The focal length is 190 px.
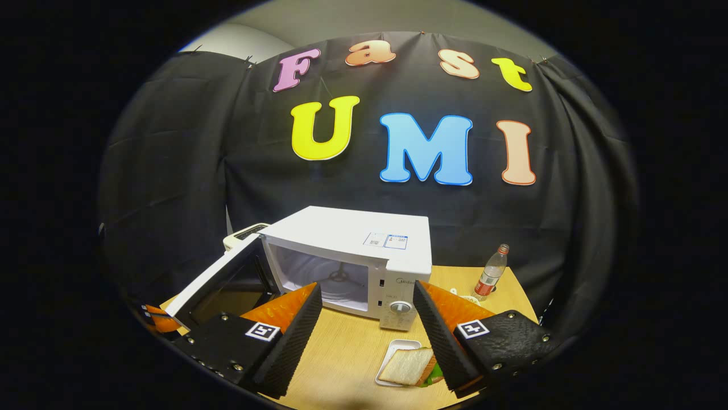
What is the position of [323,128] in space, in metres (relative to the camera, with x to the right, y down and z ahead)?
(-0.170, -0.373, 0.659)

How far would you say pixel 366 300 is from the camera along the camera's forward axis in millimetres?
431

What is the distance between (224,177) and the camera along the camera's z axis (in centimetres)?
67.8

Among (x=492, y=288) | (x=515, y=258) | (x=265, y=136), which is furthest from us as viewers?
(x=265, y=136)

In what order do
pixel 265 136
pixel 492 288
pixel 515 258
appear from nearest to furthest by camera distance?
pixel 492 288 → pixel 515 258 → pixel 265 136

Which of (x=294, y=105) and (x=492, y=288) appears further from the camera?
(x=294, y=105)

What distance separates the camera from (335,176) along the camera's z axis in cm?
69.8

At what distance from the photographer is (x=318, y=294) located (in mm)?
132

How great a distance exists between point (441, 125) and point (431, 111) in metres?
0.070

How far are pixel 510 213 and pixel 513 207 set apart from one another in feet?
0.092

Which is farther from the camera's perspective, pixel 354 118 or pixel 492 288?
pixel 354 118

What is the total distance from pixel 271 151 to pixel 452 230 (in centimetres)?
84.8

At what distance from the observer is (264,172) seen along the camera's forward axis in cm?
72.3

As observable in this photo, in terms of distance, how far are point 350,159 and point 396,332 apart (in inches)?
26.08

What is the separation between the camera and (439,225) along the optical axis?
0.633m

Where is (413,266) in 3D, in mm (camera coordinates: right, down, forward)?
(81, 109, 282)

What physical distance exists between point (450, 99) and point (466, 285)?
762 millimetres

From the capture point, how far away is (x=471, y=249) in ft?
1.998

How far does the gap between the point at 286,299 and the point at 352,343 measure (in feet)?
1.175

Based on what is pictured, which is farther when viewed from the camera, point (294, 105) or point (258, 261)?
point (294, 105)

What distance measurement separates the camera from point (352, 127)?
635 mm

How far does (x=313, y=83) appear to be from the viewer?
2.000 ft

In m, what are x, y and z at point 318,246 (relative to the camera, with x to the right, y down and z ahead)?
(-0.095, 0.088, 0.358)
